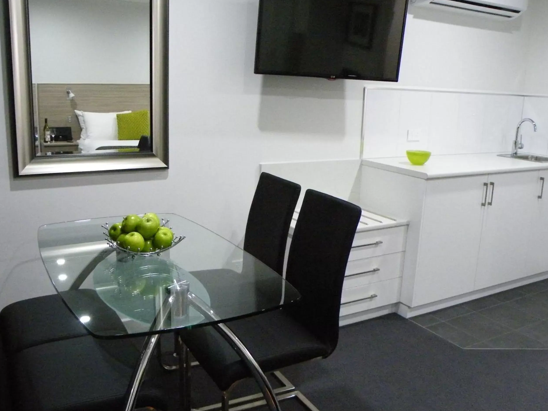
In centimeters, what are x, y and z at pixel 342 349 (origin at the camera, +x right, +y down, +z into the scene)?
(37, 79, 277)

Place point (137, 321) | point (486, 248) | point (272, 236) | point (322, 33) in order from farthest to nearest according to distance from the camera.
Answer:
point (486, 248), point (322, 33), point (272, 236), point (137, 321)

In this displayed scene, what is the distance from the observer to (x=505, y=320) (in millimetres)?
3224

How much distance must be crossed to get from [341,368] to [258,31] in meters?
1.82

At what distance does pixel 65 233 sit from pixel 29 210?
1.26 ft

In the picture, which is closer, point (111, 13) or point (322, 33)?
point (111, 13)

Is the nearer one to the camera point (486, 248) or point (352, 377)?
point (352, 377)

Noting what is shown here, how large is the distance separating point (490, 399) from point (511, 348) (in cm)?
58

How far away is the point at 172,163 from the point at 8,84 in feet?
2.85

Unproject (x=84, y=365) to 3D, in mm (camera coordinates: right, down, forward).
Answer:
(-614, 516, 1623)

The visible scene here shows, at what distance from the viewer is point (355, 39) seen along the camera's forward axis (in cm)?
300

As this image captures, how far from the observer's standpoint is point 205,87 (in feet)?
9.01

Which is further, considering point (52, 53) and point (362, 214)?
point (362, 214)

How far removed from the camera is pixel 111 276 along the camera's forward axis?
180 centimetres

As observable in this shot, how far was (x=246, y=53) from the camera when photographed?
2834 millimetres

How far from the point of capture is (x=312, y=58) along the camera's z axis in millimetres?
2880

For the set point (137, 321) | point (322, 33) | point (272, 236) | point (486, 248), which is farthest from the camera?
point (486, 248)

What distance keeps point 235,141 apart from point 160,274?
1253 mm

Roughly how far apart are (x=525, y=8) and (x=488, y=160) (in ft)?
3.94

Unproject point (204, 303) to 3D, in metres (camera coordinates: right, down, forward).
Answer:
(-0.22, 0.32, 1.63)

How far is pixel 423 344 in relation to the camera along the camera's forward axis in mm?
2867

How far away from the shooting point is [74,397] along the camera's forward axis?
1.46 m

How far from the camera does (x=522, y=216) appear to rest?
3.56 meters
